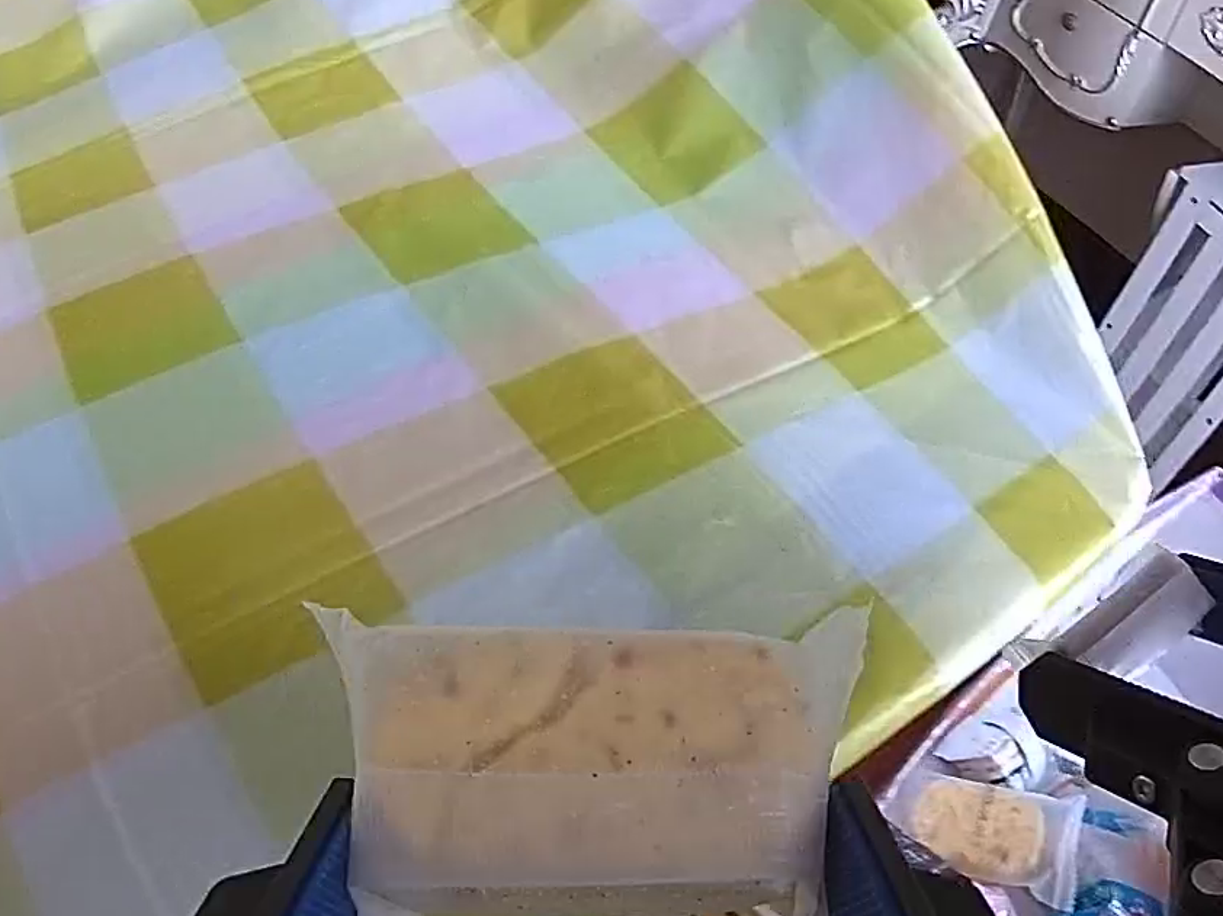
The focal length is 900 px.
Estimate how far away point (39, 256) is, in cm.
26.8
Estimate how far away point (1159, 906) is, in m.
0.306
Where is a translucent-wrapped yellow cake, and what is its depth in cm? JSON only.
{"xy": [588, 757], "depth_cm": 10.9}
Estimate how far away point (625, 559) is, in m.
0.236
